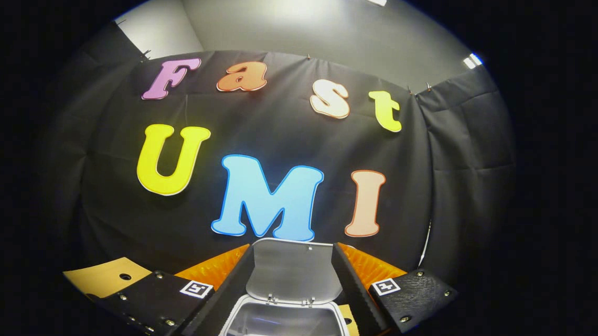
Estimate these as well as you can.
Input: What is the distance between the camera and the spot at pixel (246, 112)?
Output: ~0.553 meters
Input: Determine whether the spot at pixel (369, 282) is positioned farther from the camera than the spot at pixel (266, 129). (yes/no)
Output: no
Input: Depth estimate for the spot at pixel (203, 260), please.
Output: ~0.424 meters
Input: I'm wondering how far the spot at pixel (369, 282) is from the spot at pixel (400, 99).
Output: ~1.006 meters
